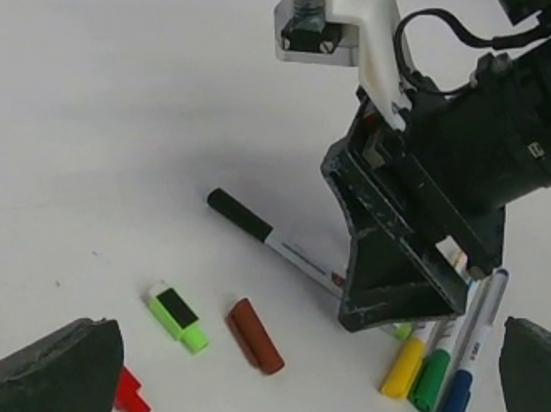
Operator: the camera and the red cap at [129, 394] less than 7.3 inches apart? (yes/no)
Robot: No
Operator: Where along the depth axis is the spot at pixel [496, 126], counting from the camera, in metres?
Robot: Roughly 0.276 metres
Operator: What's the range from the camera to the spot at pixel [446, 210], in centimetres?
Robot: Roughly 29.1 centimetres
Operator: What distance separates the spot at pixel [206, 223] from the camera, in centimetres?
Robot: Roughly 38.4 centimetres
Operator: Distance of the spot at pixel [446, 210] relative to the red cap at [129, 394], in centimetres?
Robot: Roughly 16.4 centimetres
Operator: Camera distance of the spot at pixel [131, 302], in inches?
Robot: Roughly 13.1 inches
